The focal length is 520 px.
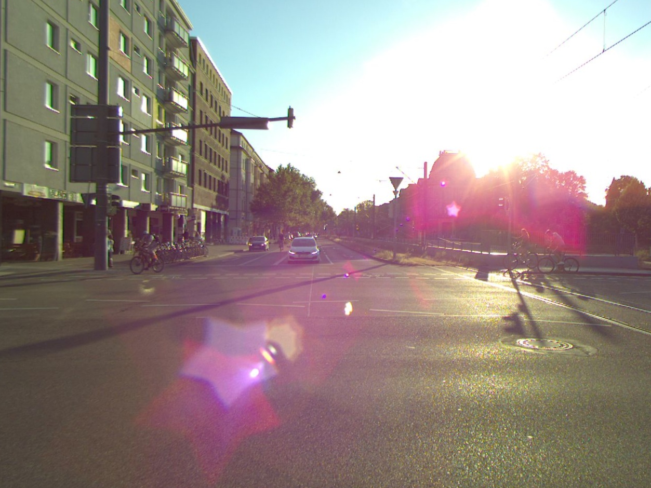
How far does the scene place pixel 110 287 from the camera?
1465 cm

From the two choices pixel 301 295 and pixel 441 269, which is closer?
pixel 301 295

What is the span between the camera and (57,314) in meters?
9.37

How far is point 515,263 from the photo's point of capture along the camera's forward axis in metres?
24.1

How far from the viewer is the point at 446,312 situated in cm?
957

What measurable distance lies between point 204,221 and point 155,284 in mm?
45230

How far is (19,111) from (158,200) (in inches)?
758

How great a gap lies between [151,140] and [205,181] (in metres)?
18.9

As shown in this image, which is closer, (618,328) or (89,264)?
(618,328)

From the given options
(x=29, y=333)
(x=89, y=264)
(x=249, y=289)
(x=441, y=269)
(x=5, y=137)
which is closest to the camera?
(x=29, y=333)

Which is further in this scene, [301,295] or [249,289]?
[249,289]

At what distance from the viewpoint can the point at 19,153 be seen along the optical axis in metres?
24.1

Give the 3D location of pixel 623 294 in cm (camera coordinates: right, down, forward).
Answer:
(763, 126, 1248)

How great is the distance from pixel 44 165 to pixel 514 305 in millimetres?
23670

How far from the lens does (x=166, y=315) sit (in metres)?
9.20

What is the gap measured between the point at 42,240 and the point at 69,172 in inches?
240

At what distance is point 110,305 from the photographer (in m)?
10.6

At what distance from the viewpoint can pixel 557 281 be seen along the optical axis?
1639 centimetres

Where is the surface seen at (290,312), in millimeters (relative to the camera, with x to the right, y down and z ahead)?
(-603, 1200, 9469)

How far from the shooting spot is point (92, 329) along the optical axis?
25.9ft

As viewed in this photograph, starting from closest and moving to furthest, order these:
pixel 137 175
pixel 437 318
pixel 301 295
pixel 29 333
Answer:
1. pixel 29 333
2. pixel 437 318
3. pixel 301 295
4. pixel 137 175

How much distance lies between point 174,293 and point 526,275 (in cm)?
1236

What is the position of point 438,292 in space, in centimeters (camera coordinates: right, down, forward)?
(288, 119, 1285)
